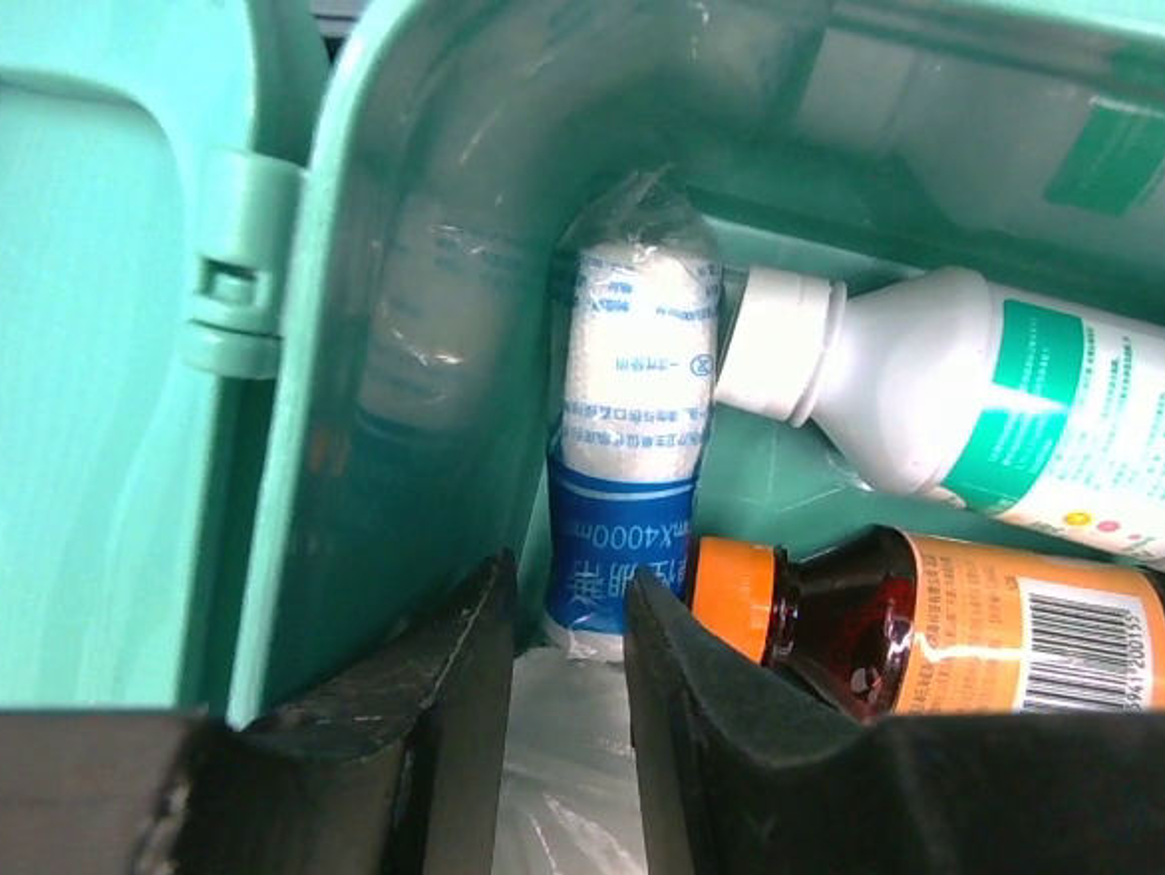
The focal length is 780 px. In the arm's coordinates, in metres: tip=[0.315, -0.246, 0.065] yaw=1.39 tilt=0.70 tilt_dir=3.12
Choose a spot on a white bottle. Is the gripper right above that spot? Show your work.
White bottle: at (1060, 418)
Going straight down, the gripper lands at: (570, 572)
Offset right in the image ≈ 0.085 m
Offset up in the image ≈ 0.033 m
Image right, in the arm's axes = (cos(yaw), sin(yaw)) = (cos(1.39), sin(1.39)) = (0.180, 0.984)
Image up, in the arm's axes = (-sin(yaw), cos(yaw)) = (-0.984, 0.180)
Move = offset right · image right + offset up · image up = 0.085 · (0.180, 0.984) + 0.033 · (-0.984, 0.180) = (-0.017, 0.090) m
Goal = tip + move = (0.315, -0.246) + (-0.017, 0.090) = (0.298, -0.156) m
Length of the move = √((-0.017)² + 0.090²) = 0.092 m
Lined up (within 0.02 m)? 0.092 ≥ 0.02, so no
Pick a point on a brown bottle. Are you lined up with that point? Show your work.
Brown bottle: at (897, 621)
Going straight down, the gripper lands at: (570, 572)
Offset right in the image ≈ 0.062 m
Offset up in the image ≈ -0.006 m
Image right, in the arm's axes = (cos(yaw), sin(yaw)) = (cos(1.39), sin(1.39)) = (0.180, 0.984)
Image up, in the arm's axes = (-sin(yaw), cos(yaw)) = (-0.984, 0.180)
Move = offset right · image right + offset up · image up = 0.062 · (0.180, 0.984) + (-0.006) · (-0.984, 0.180) = (0.017, 0.060) m
Goal = tip + move = (0.315, -0.246) + (0.017, 0.060) = (0.332, -0.186) m
Length of the move = √(0.017² + 0.060²) = 0.062 m
Lined up (within 0.02 m)? 0.062 ≥ 0.02, so no
